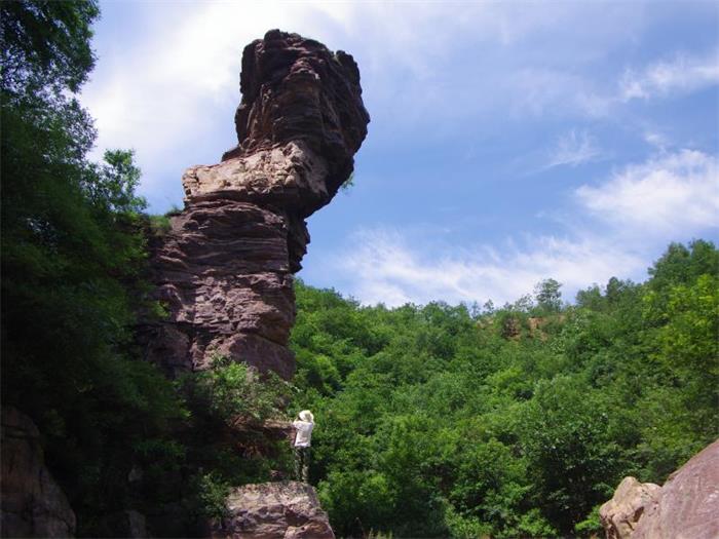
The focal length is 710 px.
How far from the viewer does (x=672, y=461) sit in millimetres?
20250

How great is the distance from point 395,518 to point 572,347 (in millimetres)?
22732

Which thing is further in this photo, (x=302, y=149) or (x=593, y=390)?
(x=593, y=390)

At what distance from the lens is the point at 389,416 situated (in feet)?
95.7

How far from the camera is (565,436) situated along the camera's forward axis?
859 inches

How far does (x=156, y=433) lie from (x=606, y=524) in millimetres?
9895

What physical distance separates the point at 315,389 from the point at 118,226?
57.5ft

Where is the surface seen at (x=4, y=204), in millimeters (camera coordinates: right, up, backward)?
(-4781, 872, -9523)

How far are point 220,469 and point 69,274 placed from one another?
499 cm

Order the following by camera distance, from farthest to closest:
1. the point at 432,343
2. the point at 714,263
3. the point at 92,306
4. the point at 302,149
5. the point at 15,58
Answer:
the point at 432,343, the point at 714,263, the point at 302,149, the point at 15,58, the point at 92,306

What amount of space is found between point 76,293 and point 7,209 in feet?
5.17

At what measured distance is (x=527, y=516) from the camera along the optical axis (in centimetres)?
2102

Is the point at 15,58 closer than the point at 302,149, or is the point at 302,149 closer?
the point at 15,58

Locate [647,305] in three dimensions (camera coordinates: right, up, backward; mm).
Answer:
(12959, -1617, -31797)

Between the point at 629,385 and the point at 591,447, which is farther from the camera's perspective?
the point at 629,385

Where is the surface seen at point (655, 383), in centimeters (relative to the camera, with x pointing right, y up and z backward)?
(1209, -465, -2884)

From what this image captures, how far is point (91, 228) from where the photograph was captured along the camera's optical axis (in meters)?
10.9

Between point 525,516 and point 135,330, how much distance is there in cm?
1279

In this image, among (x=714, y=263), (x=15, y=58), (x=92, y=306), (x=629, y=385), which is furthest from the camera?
(x=714, y=263)

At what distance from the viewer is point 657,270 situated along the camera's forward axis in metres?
42.8

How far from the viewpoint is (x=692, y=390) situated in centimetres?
2098

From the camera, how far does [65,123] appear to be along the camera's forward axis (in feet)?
39.2

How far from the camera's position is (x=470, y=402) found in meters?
33.6
